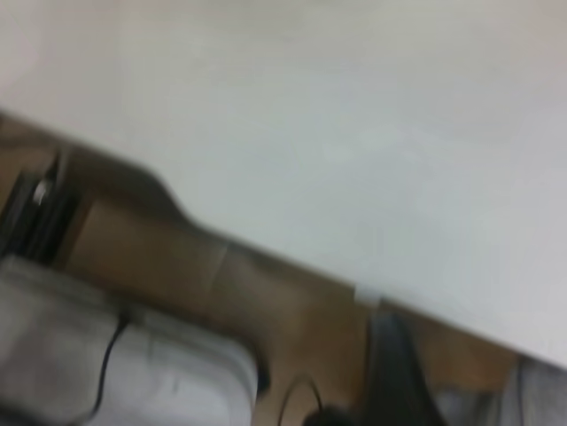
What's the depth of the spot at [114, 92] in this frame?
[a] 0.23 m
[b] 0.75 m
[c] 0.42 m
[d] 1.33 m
c

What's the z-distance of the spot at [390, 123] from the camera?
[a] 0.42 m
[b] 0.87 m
a

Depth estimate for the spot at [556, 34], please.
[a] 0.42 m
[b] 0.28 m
a

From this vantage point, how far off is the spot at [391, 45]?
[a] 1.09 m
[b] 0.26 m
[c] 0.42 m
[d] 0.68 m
c

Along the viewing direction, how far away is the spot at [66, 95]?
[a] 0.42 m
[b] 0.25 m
a

